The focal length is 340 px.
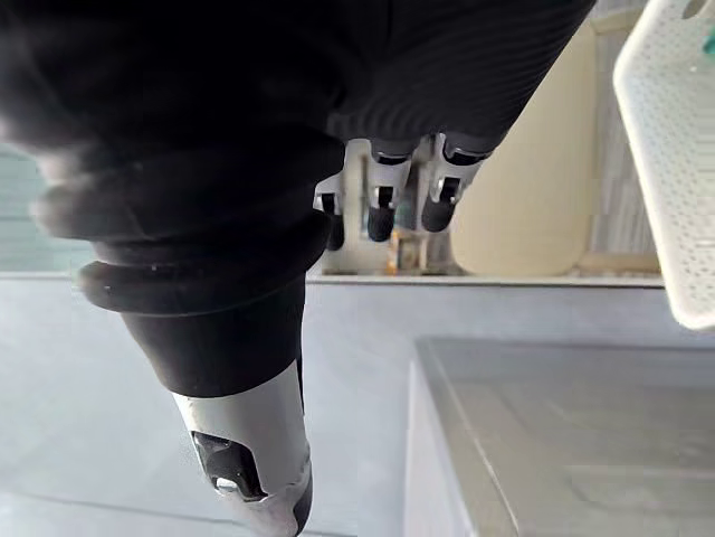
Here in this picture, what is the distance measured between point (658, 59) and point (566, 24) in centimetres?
52.1

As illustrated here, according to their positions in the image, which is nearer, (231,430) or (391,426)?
(231,430)

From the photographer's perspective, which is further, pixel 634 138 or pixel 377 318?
pixel 377 318

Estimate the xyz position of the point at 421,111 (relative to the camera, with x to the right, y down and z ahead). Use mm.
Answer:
(16, -37, 74)

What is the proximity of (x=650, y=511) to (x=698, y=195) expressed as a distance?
1.097 ft

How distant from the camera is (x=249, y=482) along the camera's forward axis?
81 mm

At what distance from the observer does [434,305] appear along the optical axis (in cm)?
66.5

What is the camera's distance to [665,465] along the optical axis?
28.1cm

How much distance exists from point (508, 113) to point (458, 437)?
13.02 inches

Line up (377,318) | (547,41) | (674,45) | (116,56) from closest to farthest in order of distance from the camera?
(116,56) < (547,41) < (674,45) < (377,318)

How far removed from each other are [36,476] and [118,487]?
28.2cm

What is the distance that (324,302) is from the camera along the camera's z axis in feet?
2.28

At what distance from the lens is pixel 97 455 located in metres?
0.91

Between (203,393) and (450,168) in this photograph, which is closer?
(203,393)

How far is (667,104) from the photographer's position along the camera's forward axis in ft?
1.33

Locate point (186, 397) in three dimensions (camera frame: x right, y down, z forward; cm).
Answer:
(-3.3, 2.3, 6.8)

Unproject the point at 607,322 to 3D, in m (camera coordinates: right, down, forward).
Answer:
(0.476, 0.077, 0.625)

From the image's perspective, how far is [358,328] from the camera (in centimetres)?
69.5

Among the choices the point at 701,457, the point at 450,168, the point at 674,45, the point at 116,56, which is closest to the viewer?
the point at 116,56

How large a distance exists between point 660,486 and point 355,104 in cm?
36.7

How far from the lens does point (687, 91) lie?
399 mm

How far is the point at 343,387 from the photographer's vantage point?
72.1cm

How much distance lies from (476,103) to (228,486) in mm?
107
